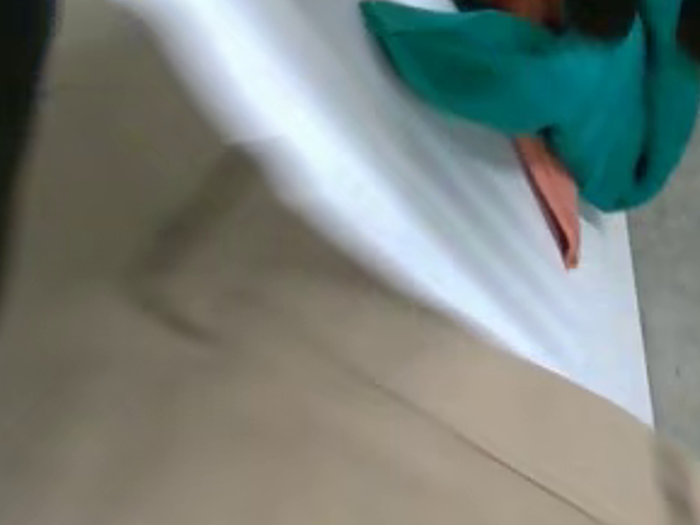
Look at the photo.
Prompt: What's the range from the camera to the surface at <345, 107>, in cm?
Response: 35.1 cm.

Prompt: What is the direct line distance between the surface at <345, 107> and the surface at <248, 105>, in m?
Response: 0.064 m.

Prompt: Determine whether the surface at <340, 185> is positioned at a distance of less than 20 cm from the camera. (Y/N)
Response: N.

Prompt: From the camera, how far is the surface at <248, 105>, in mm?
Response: 295 mm.

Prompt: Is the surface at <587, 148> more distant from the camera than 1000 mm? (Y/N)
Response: N.

